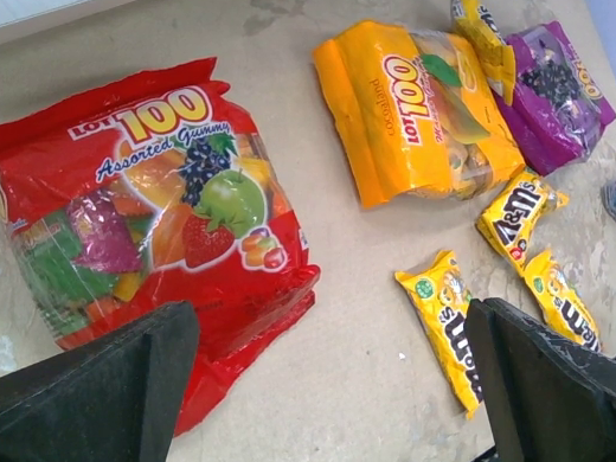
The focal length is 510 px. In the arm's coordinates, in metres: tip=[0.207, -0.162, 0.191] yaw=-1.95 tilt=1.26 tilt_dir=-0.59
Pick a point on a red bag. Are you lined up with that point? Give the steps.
Red bag: at (146, 213)
Where the gripper would land, going straight down: (171, 362)
Offset right in the picture ≈ -0.039 m
Offset up in the picture ≈ 0.055 m
Picture right, in the arm's axes = (cos(yaw), sin(yaw)) = (cos(-1.95), sin(-1.95)) = (-0.370, -0.929)
Picture up, in the arm's axes = (-sin(yaw), cos(yaw)) = (0.929, -0.370)
Move = offset right * picture right + offset up * picture up = -0.039 * (-0.370, -0.929) + 0.055 * (0.929, -0.370) = (0.066, 0.016) m
New position = tip + move = (0.207, -0.162) + (0.066, 0.016) = (0.273, -0.146) m
Length of the move = sqrt(0.066^2 + 0.016^2) = 0.068 m
Lined up (within 0.02 m)? 0.068 >= 0.02, so no
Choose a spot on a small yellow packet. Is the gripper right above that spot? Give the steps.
Small yellow packet: at (436, 289)
Where the gripper would land, going straight down: (171, 362)
Offset right in the picture ≈ 0.187 m
Offset up in the picture ≈ 0.065 m
Picture right, in the arm's axes = (cos(yaw), sin(yaw)) = (cos(-1.95), sin(-1.95)) = (-0.370, -0.929)
Picture up, in the arm's axes = (-sin(yaw), cos(yaw)) = (0.929, -0.370)
Move = offset right * picture right + offset up * picture up = 0.187 * (-0.370, -0.929) + 0.065 * (0.929, -0.370) = (-0.009, -0.198) m
New position = tip + move = (0.207, -0.162) + (-0.009, -0.198) = (0.198, -0.360) m
Length of the move = sqrt((-0.009)^2 + (-0.198)^2) = 0.198 m
Lined up (within 0.02 m)? 0.198 >= 0.02, so no
